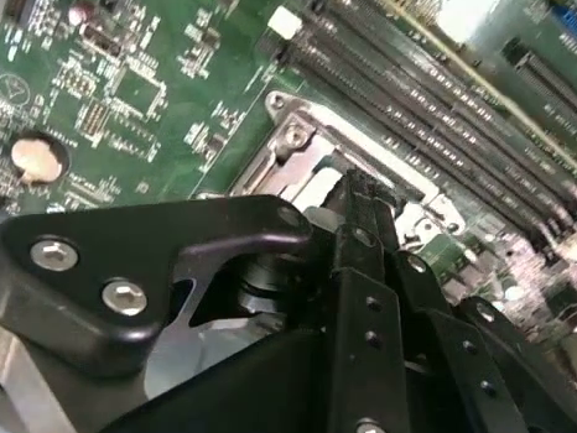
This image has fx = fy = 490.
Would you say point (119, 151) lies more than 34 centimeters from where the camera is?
No.
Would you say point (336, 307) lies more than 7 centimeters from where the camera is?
Yes.
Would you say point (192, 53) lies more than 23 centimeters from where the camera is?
No.
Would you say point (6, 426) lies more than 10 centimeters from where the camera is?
No.
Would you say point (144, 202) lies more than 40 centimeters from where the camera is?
No.
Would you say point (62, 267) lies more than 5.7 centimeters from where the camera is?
Yes.
